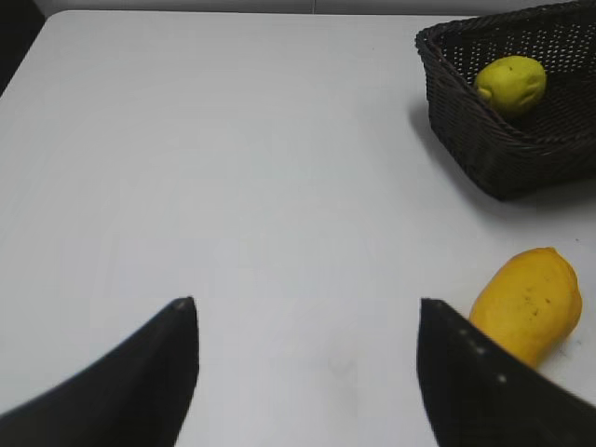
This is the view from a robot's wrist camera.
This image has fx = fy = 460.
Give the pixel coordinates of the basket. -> (466, 140)
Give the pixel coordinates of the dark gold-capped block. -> There isn't a dark gold-capped block in this view.
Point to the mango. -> (528, 304)
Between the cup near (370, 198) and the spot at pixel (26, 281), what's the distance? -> No cup in view, so I can't say.
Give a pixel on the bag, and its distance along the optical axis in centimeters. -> I'd need a view that shows the bag, and this one doesn't.
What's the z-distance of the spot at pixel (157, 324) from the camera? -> About 10.0 centimeters
